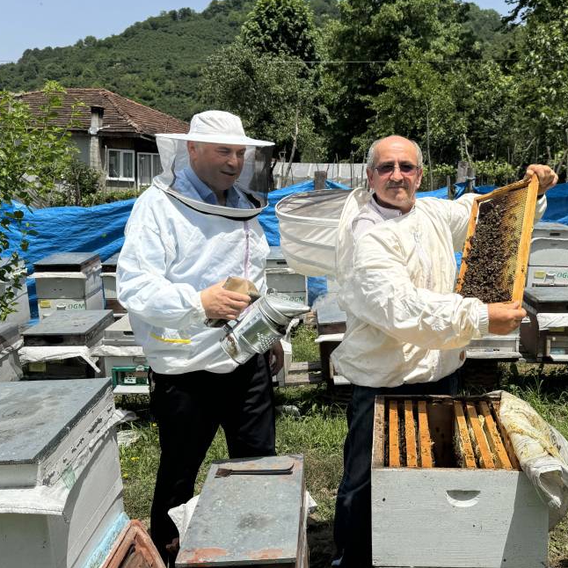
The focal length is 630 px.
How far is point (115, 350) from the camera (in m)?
4.38
